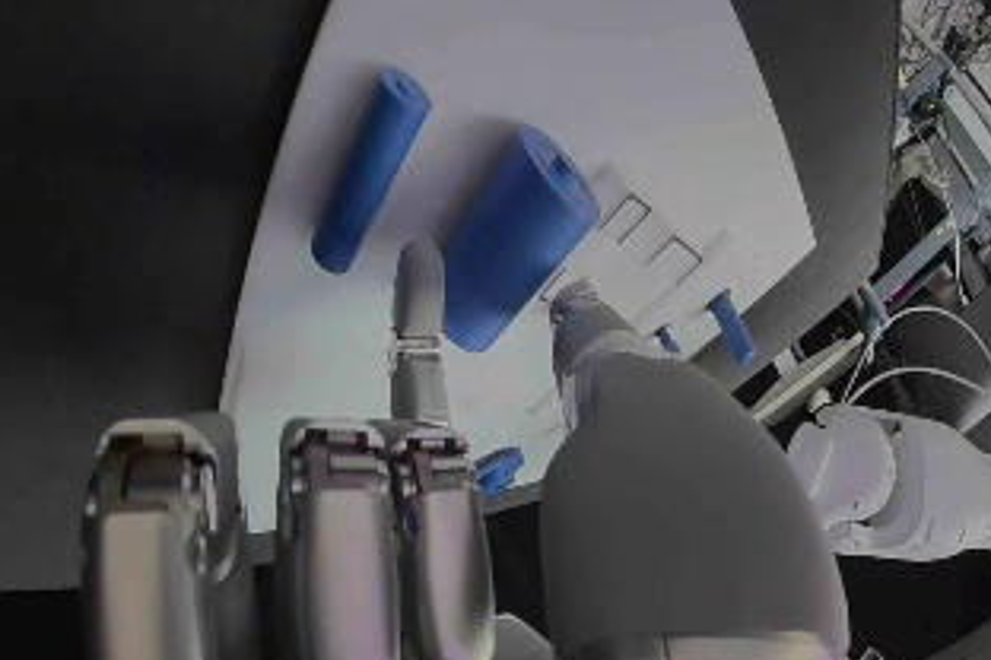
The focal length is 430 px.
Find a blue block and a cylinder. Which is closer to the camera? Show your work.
Blue block: pixel (512, 230), depth ~ 12.1 cm
Cylinder: pixel (370, 166), depth ~ 9.9 cm
Depths: 9.9 < 12.1
Closer to the camera: cylinder
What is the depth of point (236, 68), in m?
0.081
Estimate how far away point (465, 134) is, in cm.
12.0
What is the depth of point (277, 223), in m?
0.115
